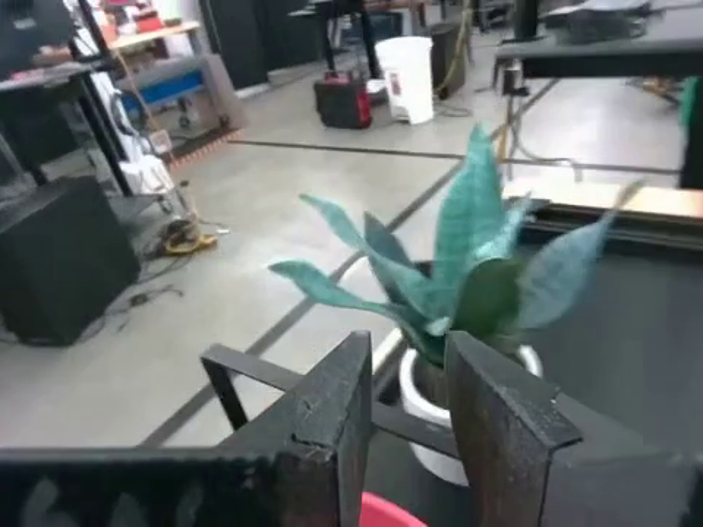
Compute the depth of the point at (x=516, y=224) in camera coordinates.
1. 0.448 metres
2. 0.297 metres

2

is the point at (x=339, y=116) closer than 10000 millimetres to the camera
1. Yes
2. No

1

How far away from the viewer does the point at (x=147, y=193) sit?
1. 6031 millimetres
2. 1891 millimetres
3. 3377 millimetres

3

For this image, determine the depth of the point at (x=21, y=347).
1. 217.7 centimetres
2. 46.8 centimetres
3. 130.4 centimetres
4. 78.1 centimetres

1

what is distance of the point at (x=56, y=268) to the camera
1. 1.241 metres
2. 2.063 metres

2

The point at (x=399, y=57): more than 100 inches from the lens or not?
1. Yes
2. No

1

